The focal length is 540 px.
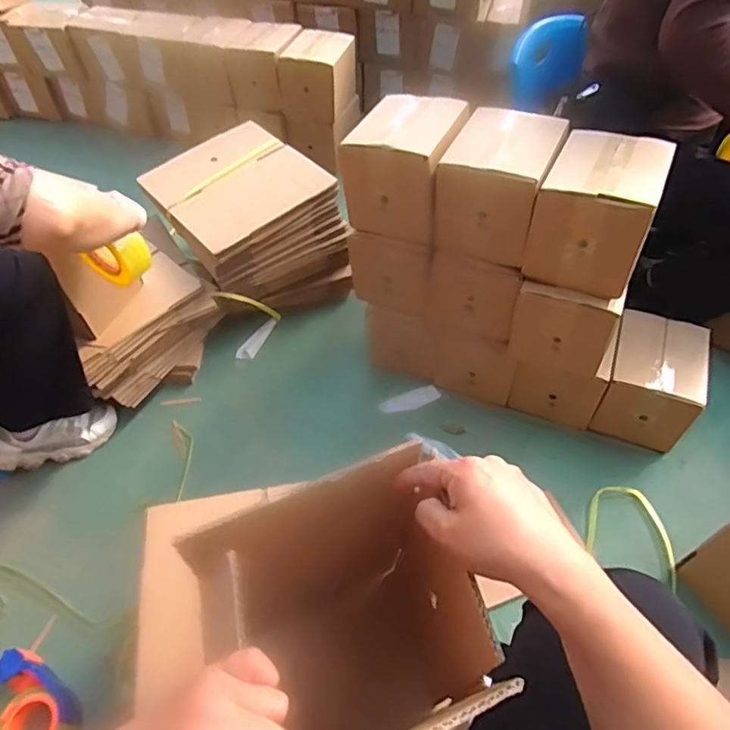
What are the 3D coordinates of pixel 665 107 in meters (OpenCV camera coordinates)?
(0.564, -0.484, 1.023)

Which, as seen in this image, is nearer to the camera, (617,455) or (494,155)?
(494,155)

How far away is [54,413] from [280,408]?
42.4 cm

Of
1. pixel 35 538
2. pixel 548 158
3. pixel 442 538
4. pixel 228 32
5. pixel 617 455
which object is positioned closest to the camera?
pixel 442 538

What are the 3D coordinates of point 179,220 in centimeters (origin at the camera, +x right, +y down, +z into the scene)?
(-39.9, -31.1, 117.3)

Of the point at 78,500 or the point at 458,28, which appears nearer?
the point at 78,500

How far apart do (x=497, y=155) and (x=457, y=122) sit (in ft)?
0.429

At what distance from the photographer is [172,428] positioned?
111.1 cm

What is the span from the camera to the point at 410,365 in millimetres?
1153

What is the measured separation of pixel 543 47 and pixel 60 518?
132.9 cm

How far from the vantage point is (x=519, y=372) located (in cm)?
105.0

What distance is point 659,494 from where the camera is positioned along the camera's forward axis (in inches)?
40.07

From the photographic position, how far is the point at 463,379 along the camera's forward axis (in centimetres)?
112.4

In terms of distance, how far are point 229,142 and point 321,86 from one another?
1.215ft

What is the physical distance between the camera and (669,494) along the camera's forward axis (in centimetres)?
100.8

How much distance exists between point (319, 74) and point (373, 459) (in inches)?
54.63

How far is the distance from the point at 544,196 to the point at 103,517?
945 mm

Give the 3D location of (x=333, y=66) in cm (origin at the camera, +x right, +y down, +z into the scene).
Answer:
(-8.5, -80.9, 147.5)

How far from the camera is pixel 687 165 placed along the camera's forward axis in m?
1.135

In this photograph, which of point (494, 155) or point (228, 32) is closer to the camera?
point (494, 155)

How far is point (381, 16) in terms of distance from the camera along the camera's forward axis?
5.687 ft

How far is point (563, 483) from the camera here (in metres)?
1.180

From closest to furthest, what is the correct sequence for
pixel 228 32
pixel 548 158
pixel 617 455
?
pixel 548 158 → pixel 617 455 → pixel 228 32
